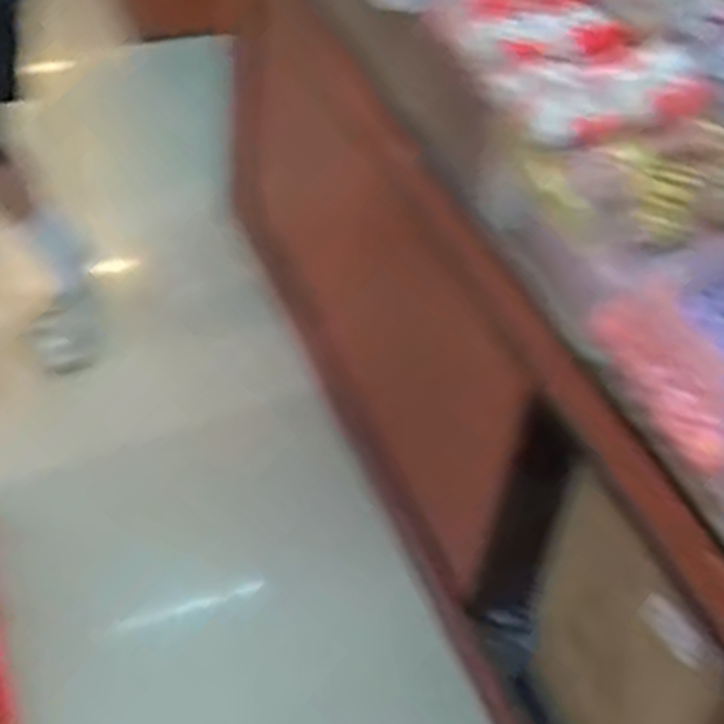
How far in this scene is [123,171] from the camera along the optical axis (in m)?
2.074

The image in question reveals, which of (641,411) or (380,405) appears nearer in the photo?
(641,411)

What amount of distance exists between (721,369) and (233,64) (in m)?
1.577

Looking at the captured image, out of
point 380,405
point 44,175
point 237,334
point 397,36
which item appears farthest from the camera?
point 237,334

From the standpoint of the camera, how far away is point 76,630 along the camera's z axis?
1989 millimetres

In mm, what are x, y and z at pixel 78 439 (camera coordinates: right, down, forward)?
(-486, 130, 1960)

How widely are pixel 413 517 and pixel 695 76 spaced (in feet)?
2.576

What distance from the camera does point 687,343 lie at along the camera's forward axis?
3.689 ft

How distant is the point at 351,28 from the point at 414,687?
117.5cm

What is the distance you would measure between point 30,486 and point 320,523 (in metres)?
0.515

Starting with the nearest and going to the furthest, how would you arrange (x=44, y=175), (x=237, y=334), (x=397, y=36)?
(x=397, y=36) → (x=44, y=175) → (x=237, y=334)

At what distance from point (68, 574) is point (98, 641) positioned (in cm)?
12.9

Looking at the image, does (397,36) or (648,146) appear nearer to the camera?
(648,146)

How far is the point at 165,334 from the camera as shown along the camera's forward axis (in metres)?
2.160

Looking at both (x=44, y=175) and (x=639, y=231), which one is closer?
(x=639, y=231)

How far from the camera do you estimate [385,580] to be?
210.0 centimetres

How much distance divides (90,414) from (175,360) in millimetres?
253

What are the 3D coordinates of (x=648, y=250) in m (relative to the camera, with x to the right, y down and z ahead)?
(0.318, -0.125, 1.260)

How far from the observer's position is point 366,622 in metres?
2.111

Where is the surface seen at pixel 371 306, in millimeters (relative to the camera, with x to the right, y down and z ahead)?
(13, -84, 1685)

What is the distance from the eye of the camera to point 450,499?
1.641 m

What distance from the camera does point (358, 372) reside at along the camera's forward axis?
1.812 metres

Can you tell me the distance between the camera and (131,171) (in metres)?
2.094
